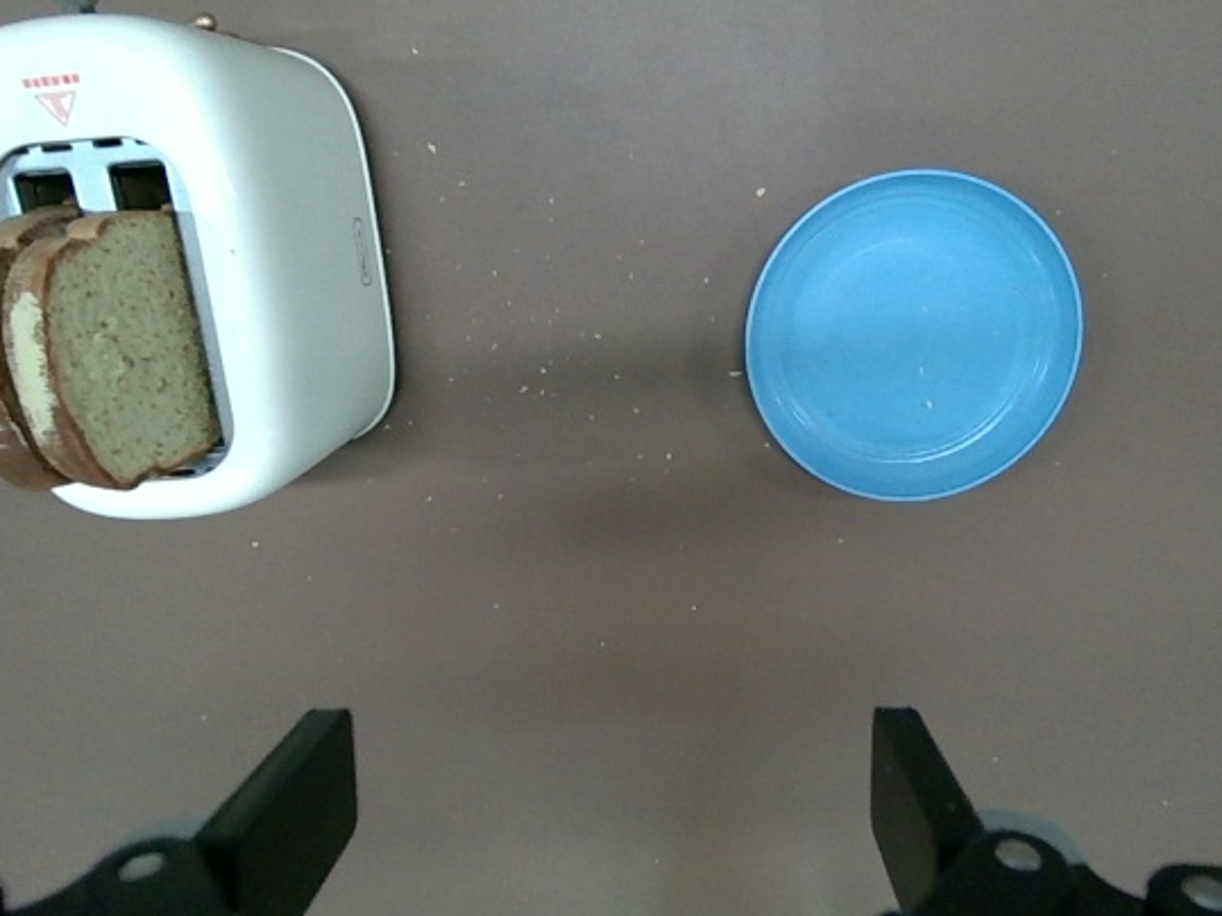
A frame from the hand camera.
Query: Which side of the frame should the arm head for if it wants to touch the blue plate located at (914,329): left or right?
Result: Right.
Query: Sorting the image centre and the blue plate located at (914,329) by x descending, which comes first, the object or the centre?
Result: The object.
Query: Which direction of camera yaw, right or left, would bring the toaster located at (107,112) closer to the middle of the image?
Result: Left.
